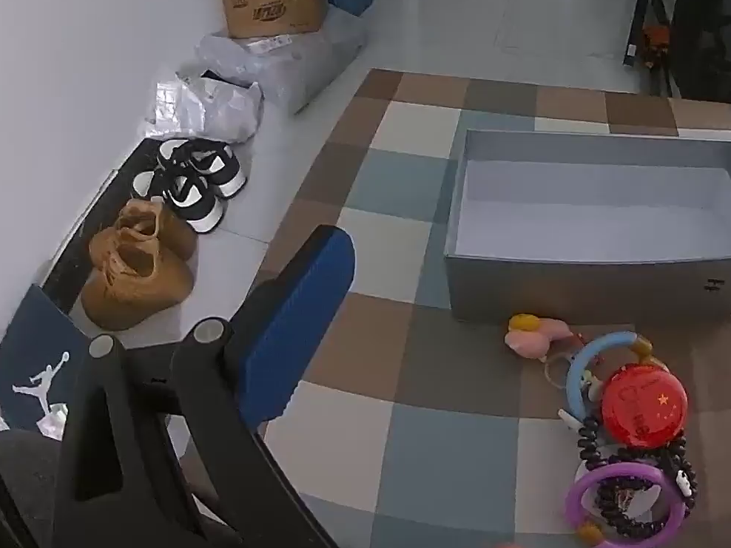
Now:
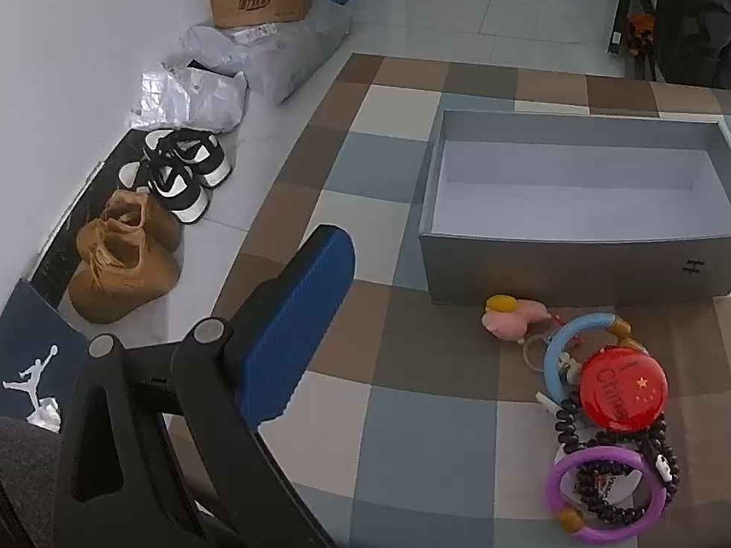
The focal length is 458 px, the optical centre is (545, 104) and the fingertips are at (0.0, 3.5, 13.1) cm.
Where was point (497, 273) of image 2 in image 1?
[521, 293]
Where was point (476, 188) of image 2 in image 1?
[499, 207]
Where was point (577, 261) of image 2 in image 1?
[602, 283]
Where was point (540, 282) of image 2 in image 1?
[563, 301]
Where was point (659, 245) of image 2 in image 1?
[681, 265]
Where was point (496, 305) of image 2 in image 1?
[519, 324]
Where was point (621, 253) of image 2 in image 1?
[647, 275]
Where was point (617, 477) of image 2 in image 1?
[636, 492]
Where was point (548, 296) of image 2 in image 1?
[571, 315]
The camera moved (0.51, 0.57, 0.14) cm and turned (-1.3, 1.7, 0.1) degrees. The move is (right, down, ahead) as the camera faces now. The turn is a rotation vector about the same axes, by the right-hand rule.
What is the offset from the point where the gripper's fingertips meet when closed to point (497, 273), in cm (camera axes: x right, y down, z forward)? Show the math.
Match in image 1: (521, 293)
Lens distortion: small
Without the rotation = (521, 293) rotated by (1.3, -1.7, -0.1) degrees = (508, 281)
Shift in x = 508 - 497 = 11 px
Pixels from centre = 508 - 545 = -37 px
Depth = (focal length * move right - pixels from centre * move ahead) / shift = (458 * 0.51 - (-37) * 0.14) / 11 = (233.58 - (-5.18)) / 11 = 238.76 / 11 = 21.7 cm
Right of the camera ≈ -2.4 cm
Down from the camera ≈ 8.4 cm
From the fingertips = (right, down, depth) - fingertips = (-2.4, 8.4, 21.7) - (0.0, 3.5, 13.1) = (-2.4, 4.9, 8.6) cm
Is that point where the fingertips would close? no
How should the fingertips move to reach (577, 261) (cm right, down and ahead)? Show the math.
Match in image 1: (602, 283)
Lens distortion: small
Without the rotation = (602, 283) rotated by (1.3, -1.7, -0.1) degrees = (588, 270)
Shift in x = 588 - 577 = 11 px
Pixels from centre = 588 - 545 = 43 px
Depth = (focal length * move right - pixels from centre * move ahead) / shift = (458 * 0.51 - 43 * 0.14) / 11 = (233.58 - 6.02) / 11 = 227.56 / 11 = 20.7 cm
Right of the camera ≈ 1.5 cm
Down from the camera ≈ 7.4 cm
From the fingertips = (right, down, depth) - fingertips = (1.5, 7.4, 20.7) - (0.0, 3.5, 13.1) = (1.5, 3.9, 7.6) cm
Is that point where the fingertips would close? no
